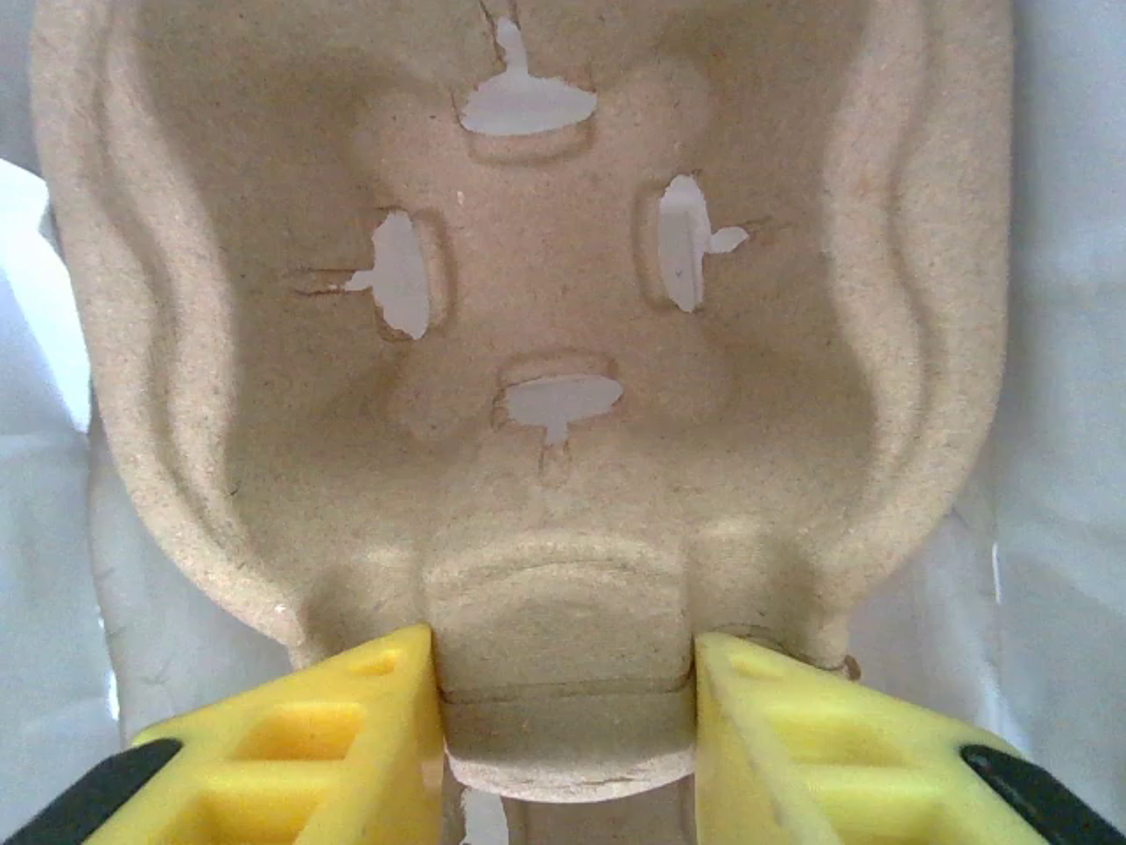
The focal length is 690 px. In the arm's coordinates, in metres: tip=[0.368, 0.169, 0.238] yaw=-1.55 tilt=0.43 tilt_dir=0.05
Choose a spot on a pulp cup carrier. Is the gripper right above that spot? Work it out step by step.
Pulp cup carrier: pixel (528, 317)
Spot straight below the gripper: (569, 669)
Offset right in the picture ≈ -0.008 m
Offset up in the picture ≈ 0.051 m
Picture right, in the arm's axes = (cos(yaw), sin(yaw)) = (cos(-1.55), sin(-1.55)) = (0.021, -1.000)
Picture up, in the arm's axes = (-sin(yaw), cos(yaw)) = (1.000, 0.021)
Move = offset right * picture right + offset up * picture up = -0.008 * (0.021, -1.000) + 0.051 * (1.000, 0.021) = (0.051, 0.009) m
Target = tip + move = (0.368, 0.169) + (0.051, 0.009) = (0.419, 0.178) m
Length of the move = sqrt(0.051^2 + 0.009^2) = 0.052 m
Lined up (within 0.02 m)? 0.052 >= 0.02, so no
